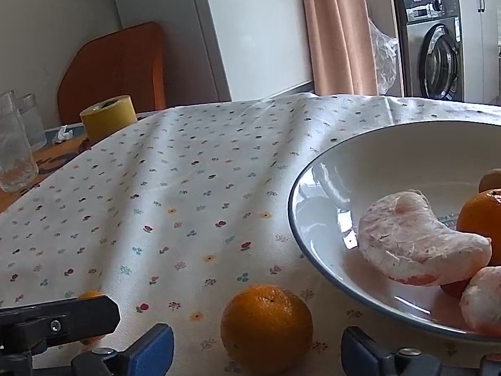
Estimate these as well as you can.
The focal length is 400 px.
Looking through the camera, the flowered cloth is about 347 millimeters away.
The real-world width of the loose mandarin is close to 39 millimeters.
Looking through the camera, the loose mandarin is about 155 millimeters away.
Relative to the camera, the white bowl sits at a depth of 256 millimeters.
